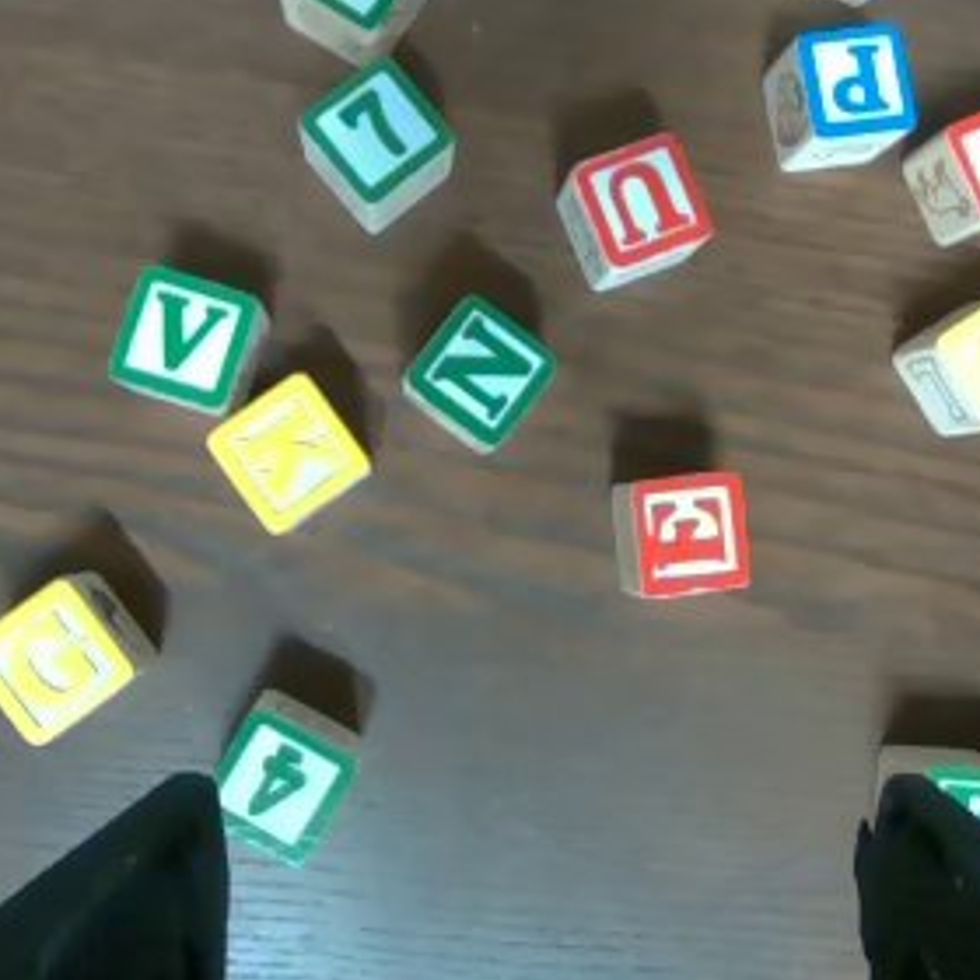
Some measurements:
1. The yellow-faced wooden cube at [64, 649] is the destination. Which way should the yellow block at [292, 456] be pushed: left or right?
Left
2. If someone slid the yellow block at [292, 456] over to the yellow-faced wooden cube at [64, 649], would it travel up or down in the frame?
Down
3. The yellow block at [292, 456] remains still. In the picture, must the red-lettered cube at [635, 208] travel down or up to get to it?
Down
